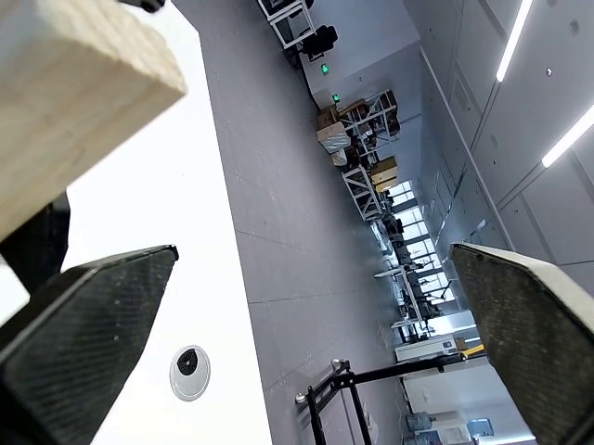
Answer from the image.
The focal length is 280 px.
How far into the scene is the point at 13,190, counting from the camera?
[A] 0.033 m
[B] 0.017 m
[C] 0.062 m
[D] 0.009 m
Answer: [C]
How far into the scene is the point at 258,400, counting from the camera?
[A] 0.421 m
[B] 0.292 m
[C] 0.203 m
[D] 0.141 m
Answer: [A]
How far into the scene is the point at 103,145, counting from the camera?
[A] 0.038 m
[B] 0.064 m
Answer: [B]
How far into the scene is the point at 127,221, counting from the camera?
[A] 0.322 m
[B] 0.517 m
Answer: [A]
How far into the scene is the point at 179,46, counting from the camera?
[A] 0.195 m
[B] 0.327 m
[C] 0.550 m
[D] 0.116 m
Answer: [C]
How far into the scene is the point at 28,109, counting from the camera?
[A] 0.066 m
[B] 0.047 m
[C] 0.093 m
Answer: [B]
